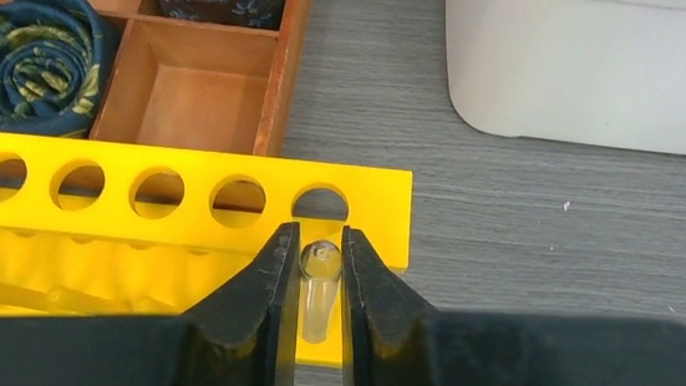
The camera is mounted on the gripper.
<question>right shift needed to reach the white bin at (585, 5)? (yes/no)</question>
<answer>yes</answer>
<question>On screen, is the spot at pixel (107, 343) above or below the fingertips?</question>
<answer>below</answer>
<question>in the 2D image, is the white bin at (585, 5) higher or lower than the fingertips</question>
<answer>higher</answer>
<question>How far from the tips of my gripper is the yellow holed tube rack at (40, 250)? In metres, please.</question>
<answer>0.183m</answer>
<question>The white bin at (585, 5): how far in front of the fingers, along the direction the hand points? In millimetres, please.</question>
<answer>81mm</answer>
